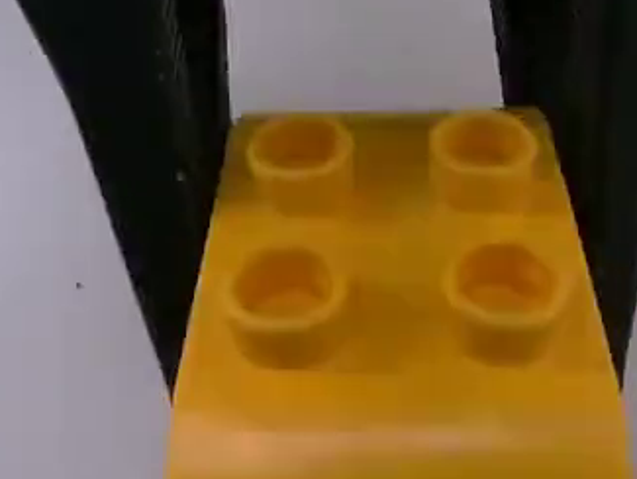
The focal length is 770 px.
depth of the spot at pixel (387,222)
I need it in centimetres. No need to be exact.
~7 cm.
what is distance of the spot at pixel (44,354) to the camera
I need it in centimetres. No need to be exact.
~14 cm.
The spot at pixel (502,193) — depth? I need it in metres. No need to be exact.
~0.07 m.
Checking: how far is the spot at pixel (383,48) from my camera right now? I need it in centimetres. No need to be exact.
~20 cm.
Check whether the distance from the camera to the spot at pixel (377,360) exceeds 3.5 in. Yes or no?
No.
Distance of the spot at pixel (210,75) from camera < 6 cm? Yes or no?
No.
